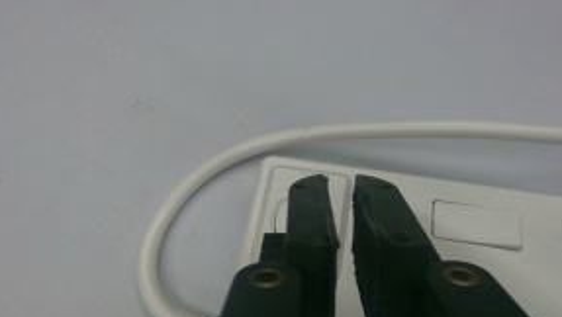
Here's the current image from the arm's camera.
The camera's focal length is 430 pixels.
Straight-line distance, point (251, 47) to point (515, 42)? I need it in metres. around 0.133 metres
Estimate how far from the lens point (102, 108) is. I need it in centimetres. around 20.5 centimetres
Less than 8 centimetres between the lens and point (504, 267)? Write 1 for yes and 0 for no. 0
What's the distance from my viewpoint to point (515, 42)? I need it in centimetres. around 21.1 centimetres
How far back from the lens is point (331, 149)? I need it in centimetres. around 18.7 centimetres
